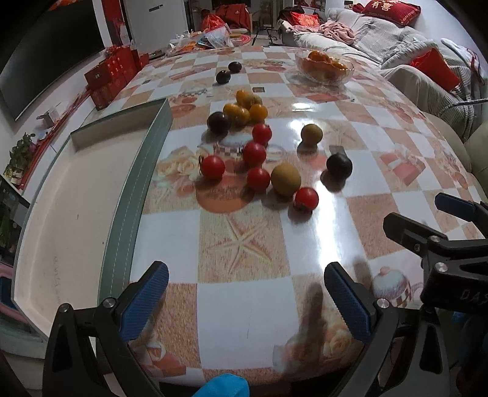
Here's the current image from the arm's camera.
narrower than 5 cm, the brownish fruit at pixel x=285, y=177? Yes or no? Yes.
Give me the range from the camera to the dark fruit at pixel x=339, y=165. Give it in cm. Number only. 15.6
